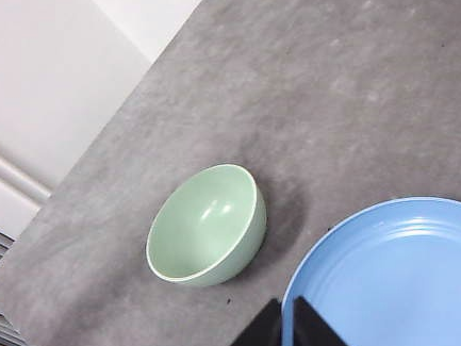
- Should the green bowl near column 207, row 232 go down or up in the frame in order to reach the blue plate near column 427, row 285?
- Down
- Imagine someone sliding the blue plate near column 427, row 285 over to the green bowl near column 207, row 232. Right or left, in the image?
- Left
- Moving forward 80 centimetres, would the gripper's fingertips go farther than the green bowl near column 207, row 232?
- Yes
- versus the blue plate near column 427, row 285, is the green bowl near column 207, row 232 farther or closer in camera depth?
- Farther
